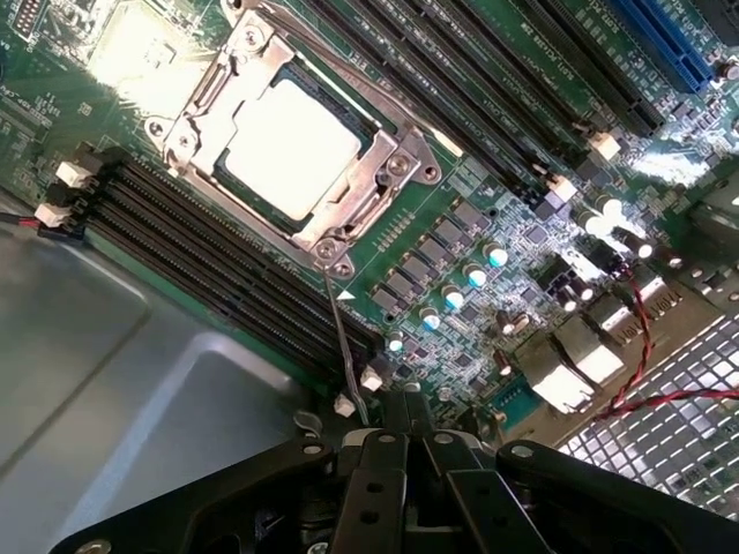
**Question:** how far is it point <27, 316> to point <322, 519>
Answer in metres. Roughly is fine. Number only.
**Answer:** 0.13

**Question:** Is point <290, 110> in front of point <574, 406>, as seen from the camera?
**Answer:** Yes.

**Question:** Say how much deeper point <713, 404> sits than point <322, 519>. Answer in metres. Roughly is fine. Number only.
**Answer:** 0.05

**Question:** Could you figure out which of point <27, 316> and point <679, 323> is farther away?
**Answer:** point <679, 323>

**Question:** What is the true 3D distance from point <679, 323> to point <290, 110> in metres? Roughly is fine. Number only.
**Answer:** 0.18

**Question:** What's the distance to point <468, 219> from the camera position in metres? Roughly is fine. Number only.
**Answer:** 0.19

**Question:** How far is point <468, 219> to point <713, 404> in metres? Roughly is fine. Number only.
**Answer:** 0.11

